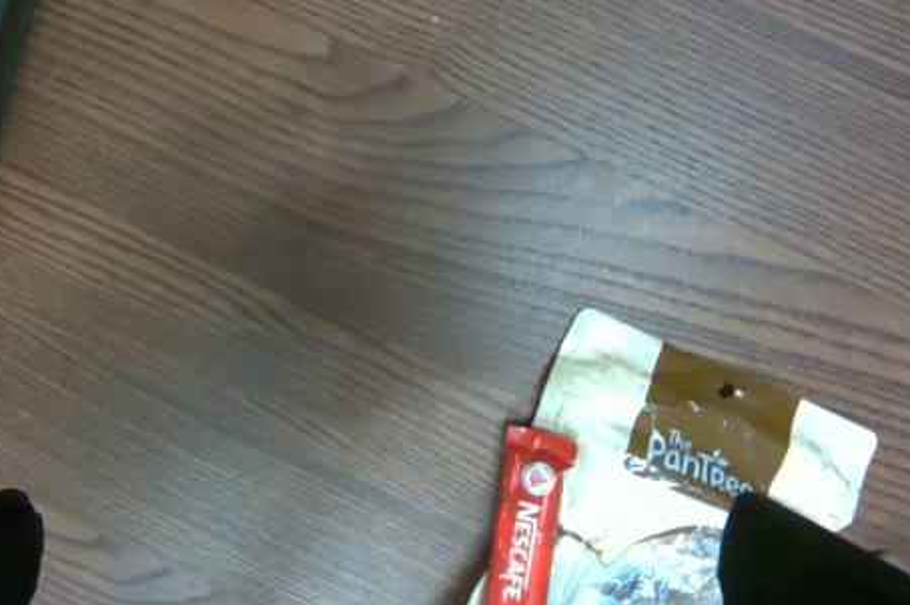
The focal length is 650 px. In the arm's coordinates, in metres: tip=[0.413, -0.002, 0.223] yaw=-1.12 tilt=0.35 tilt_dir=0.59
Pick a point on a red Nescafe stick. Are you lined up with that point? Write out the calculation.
Red Nescafe stick: pixel (538, 449)
Spot straight below the gripper: (396, 317)
Error right in the image ≈ 0.068 m
Error up in the image ≈ -0.060 m
Image right, in the arm's axes = (cos(yaw), sin(yaw)) = (cos(-1.12), sin(-1.12)) = (0.436, -0.900)
Image up, in the arm's axes = (-sin(yaw), cos(yaw)) = (0.900, 0.436)
Move = error right × image right + error up × image up = 0.068 × (0.436, -0.900) + (-0.060) × (0.900, 0.436) = (-0.024, -0.087) m
Target = tip + move = (0.413, -0.002) + (-0.024, -0.087) = (0.389, -0.089) m
Length of the move = √((-0.024)² + (-0.087)²) = 0.090 m
Lined up (within 0.02 m)? 0.090 ≥ 0.02, so no
